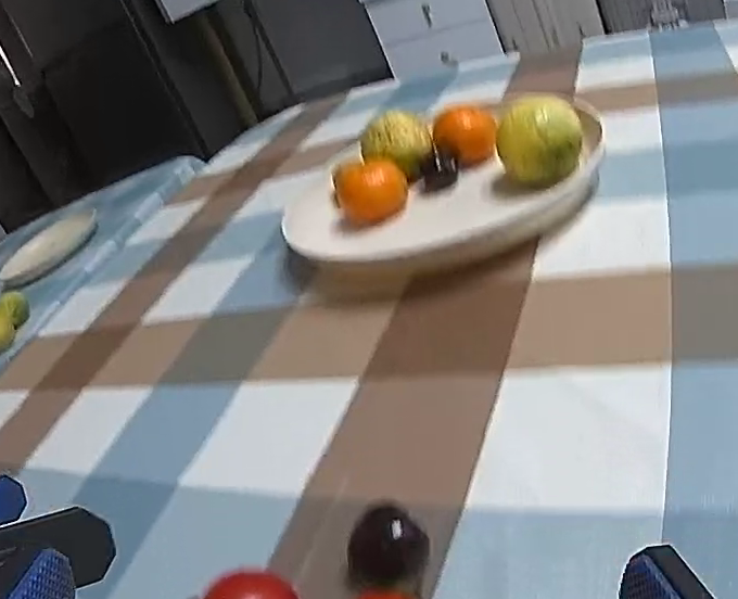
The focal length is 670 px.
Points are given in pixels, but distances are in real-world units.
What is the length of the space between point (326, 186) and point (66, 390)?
8.60 inches

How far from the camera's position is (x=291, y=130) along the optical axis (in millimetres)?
695

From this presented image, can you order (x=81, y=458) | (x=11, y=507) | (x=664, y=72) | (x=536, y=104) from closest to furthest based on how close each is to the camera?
1. (x=11, y=507)
2. (x=81, y=458)
3. (x=536, y=104)
4. (x=664, y=72)

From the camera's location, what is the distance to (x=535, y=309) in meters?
0.284

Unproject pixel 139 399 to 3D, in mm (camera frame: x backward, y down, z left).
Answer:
(-348, 54, 126)

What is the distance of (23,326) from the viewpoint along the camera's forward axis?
812 millimetres

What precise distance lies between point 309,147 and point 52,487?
0.402 metres

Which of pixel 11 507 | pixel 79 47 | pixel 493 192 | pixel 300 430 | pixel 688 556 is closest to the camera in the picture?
pixel 688 556

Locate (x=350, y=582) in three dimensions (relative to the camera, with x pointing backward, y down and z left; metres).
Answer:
(-0.201, 0.091, 0.006)

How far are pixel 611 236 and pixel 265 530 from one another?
20.9 cm

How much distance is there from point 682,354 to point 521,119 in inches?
6.76

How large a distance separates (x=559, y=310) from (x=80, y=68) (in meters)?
2.360

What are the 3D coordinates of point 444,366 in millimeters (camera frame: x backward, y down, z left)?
(-277, 28, -32)

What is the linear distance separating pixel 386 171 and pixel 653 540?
0.274 meters

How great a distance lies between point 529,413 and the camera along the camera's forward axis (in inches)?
9.22

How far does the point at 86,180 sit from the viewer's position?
8.404 feet

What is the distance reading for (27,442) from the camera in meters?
0.359

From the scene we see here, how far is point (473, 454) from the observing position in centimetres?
22.9

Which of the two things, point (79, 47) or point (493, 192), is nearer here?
point (493, 192)

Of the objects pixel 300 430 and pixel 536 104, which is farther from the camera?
pixel 536 104

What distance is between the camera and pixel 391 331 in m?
0.312

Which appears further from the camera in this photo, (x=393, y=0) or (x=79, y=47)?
(x=79, y=47)

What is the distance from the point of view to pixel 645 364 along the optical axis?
9.12 inches
